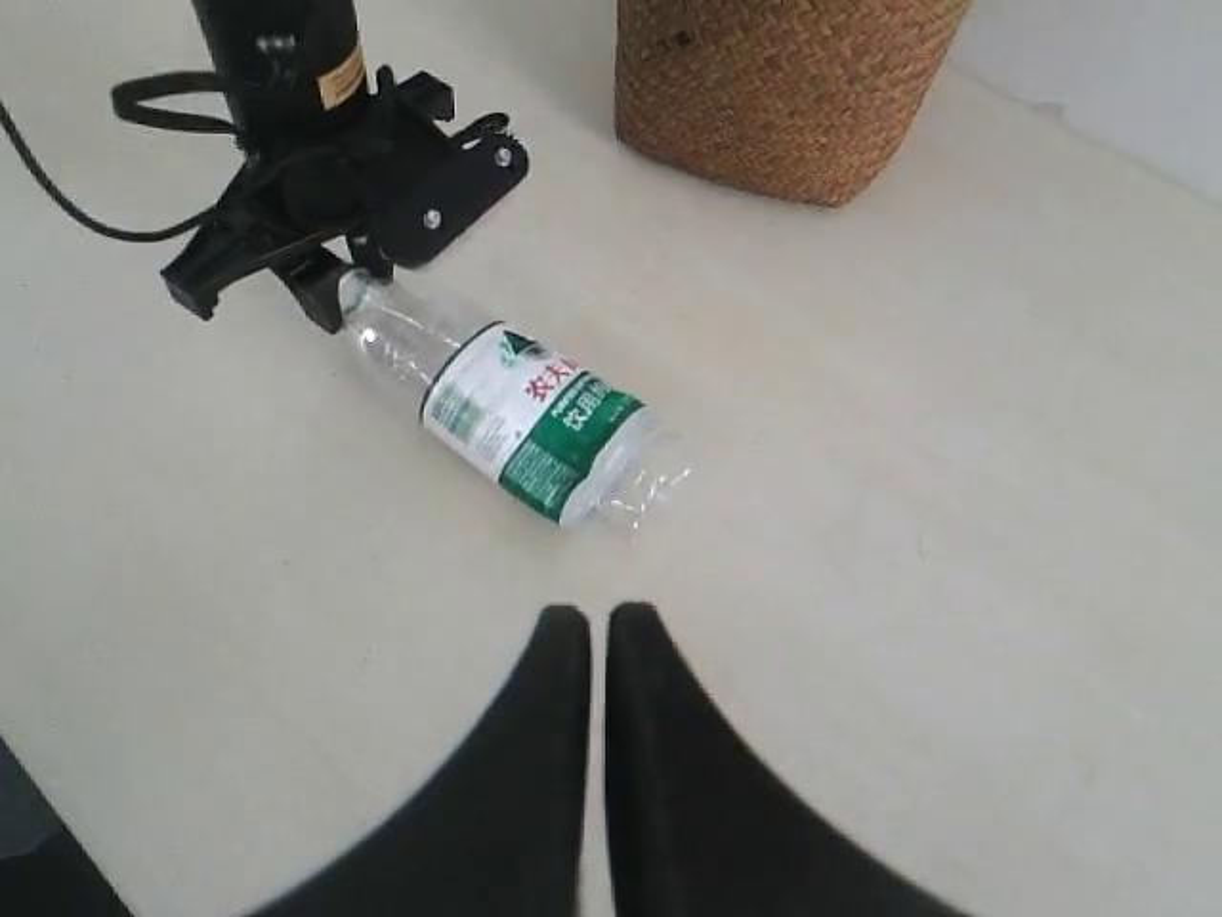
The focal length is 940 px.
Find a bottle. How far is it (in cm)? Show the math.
Position in the image: (569, 444)
Edge pixels: (466, 459), (536, 340)
Size in the image = √((536 − 466)² + (459 − 340)²) = 138 px
Physical size ≈ 6.8 cm
Depth = focal length × physical size / size in the image = 940 × 6.8 / 138 = 46.3 cm
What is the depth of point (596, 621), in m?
0.11
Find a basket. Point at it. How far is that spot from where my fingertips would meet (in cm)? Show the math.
Where the fingertips would meet: pixel (602, 674), depth ≈ 12.0 cm
Basket: pixel (787, 100), depth ≈ 53.3 cm
Ahead = object depth − fingertip depth = 53.3 − 12.0 = 41.3 cm
Right of the fingertips ≈ 10.2 cm
Down from the fingertips ≈ -21.4 cm
Total distance = √(ahead² + right² + down²) = √(41.3² + 10.2² + (-21.4)²) = 47.6 cm
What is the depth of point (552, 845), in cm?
6.7
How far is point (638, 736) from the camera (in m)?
0.09
